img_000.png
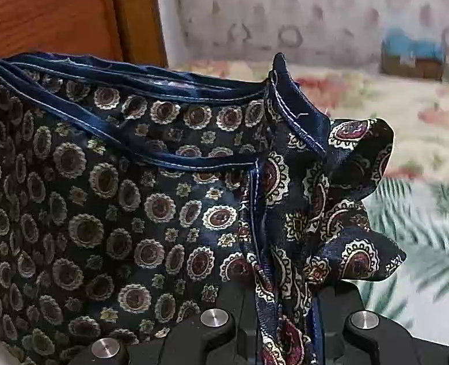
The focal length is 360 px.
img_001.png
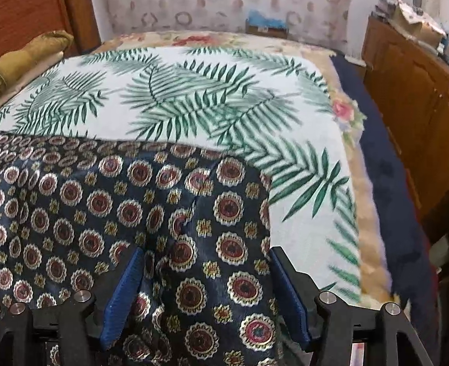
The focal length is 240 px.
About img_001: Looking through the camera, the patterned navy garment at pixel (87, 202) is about 12cm away.
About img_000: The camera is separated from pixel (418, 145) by 82cm.
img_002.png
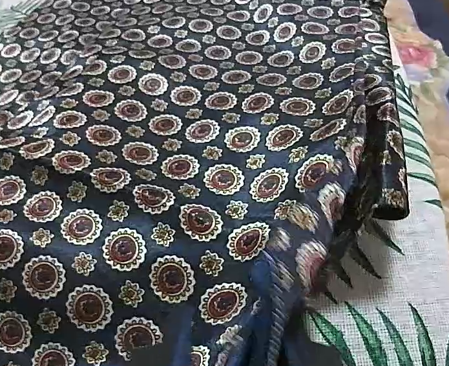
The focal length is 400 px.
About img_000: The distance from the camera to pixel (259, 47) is 206cm.
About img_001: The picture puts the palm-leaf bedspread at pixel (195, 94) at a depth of 24cm.
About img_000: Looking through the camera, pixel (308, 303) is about 9cm away.
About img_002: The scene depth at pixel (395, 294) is 13cm.
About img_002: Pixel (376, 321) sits 12cm from the camera.
